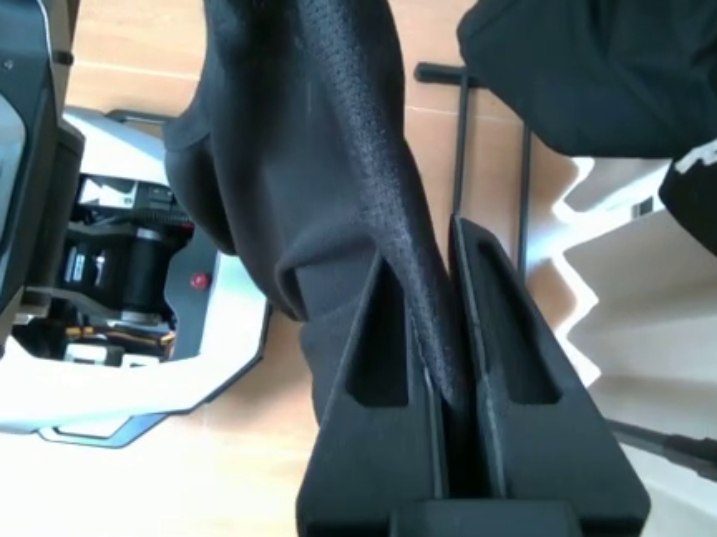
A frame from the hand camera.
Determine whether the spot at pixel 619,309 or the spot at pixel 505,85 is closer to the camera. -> Looks like the spot at pixel 505,85.
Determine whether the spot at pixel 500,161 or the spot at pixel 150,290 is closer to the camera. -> Looks like the spot at pixel 150,290.
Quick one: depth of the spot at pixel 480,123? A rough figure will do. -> That's 1195 mm.
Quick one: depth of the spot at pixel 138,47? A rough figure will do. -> Maybe 1224 mm.
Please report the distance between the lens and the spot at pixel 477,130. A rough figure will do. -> Approximately 1194 mm.
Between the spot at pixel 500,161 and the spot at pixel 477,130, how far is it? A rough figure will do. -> Straight line: 89 mm.
